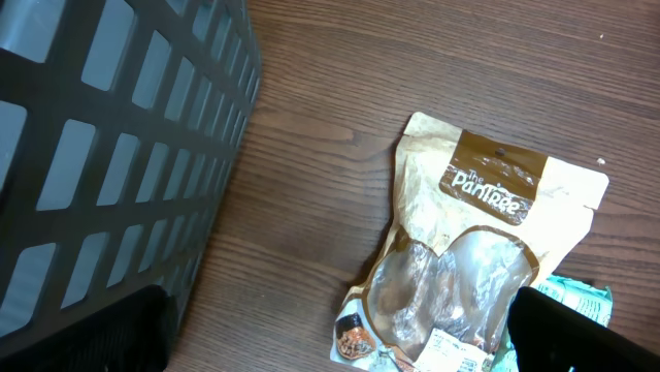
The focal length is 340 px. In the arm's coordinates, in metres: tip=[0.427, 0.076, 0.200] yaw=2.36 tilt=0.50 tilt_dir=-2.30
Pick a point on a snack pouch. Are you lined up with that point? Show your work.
Snack pouch: at (590, 300)
Going straight down, the gripper lands at: (337, 235)
Offset right in the image ≈ 0.201 m
Offset up in the image ≈ -0.047 m
Image right, in the arm's axes = (cos(yaw), sin(yaw)) = (cos(2.36), sin(2.36)) = (-0.710, 0.704)
Image up, in the arm's axes = (-sin(yaw), cos(yaw)) = (-0.704, -0.710)
Move = offset right × image right + offset up × image up = 0.201 × (-0.710, 0.704) + (-0.047) × (-0.704, -0.710) = (-0.110, 0.175) m
Goal = tip + move = (0.427, 0.076) + (-0.110, 0.175) = (0.317, 0.251) m
Length of the move = √((-0.110)² + 0.175²) = 0.207 m
Lined up (within 0.02 m)? 0.207 ≥ 0.02, so no
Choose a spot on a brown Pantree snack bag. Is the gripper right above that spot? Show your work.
Brown Pantree snack bag: at (496, 203)
Going straight down, the gripper lands at: (337, 235)
Offset right in the image ≈ 0.125 m
Offset up in the image ≈ 0.030 m
Image right, in the arm's axes = (cos(yaw), sin(yaw)) = (cos(2.36), sin(2.36)) = (-0.710, 0.704)
Image up, in the arm's axes = (-sin(yaw), cos(yaw)) = (-0.704, -0.710)
Move = offset right × image right + offset up × image up = 0.125 × (-0.710, 0.704) + 0.030 × (-0.704, -0.710) = (-0.110, 0.067) m
Goal = tip + move = (0.427, 0.076) + (-0.110, 0.067) = (0.317, 0.143) m
Length of the move = √((-0.110)² + 0.067²) = 0.129 m
Lined up (within 0.02 m)? 0.129 ≥ 0.02, so no
